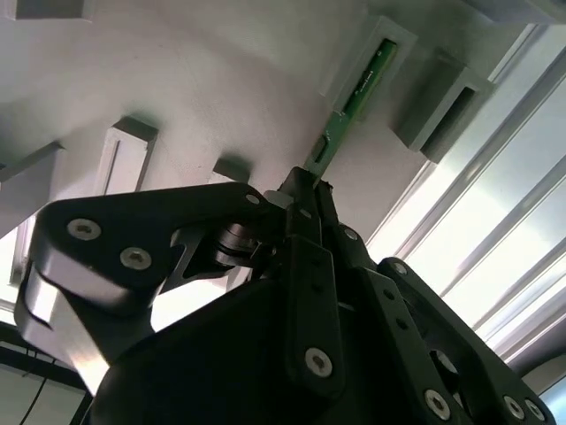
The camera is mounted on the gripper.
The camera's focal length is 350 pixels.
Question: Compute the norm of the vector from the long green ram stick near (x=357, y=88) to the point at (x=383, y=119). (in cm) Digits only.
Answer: 3.1

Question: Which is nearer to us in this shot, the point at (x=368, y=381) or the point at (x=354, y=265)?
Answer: point at (x=368, y=381)

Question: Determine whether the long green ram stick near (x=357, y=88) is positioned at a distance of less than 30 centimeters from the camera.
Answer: yes

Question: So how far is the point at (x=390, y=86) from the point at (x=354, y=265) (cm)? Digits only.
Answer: 8.3

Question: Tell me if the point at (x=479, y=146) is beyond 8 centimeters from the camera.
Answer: yes

